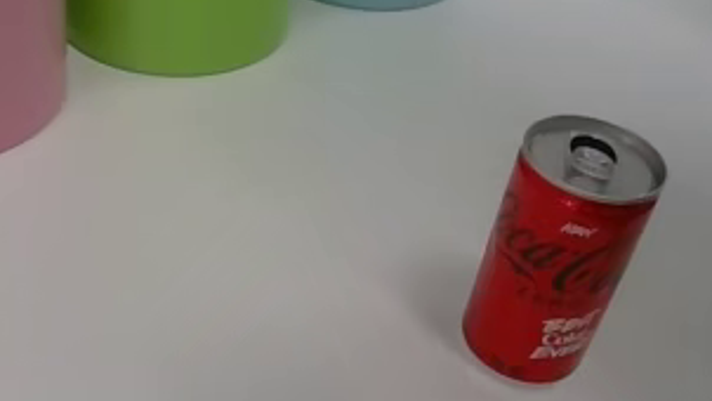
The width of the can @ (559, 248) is 51 mm.
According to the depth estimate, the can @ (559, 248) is 336 mm from the camera.
